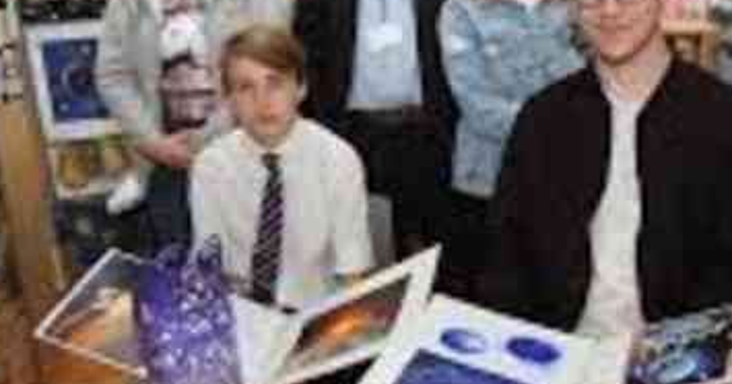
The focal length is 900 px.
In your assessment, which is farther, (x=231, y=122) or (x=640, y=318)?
(x=231, y=122)

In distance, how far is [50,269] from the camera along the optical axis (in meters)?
3.22

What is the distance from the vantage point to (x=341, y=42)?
2.16 meters

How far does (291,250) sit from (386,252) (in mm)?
491

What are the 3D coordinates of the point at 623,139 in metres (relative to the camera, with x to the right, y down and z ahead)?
(0.37, -0.08, 1.28)

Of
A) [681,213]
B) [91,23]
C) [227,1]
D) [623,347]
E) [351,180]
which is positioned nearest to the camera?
[623,347]

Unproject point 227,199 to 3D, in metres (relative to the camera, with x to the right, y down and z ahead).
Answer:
(-0.28, 0.01, 1.85)

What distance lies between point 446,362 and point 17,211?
2386mm

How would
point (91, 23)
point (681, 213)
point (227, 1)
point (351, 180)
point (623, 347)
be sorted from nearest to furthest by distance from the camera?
point (623, 347), point (681, 213), point (351, 180), point (227, 1), point (91, 23)

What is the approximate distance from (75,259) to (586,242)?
234 cm

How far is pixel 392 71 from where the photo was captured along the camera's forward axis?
2114 mm

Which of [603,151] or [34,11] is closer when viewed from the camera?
[603,151]

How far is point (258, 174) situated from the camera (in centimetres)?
184

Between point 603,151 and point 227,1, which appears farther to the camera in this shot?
point 227,1

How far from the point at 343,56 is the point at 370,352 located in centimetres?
125

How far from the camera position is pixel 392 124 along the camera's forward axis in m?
2.09

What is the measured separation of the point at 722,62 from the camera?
2.36m

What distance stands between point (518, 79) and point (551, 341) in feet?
2.87

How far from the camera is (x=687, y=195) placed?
49.1 inches

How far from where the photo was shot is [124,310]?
126 cm

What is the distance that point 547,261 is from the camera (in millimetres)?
1325

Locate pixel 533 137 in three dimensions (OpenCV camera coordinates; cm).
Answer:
(26, -8, 136)

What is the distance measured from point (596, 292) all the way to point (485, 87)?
675 millimetres
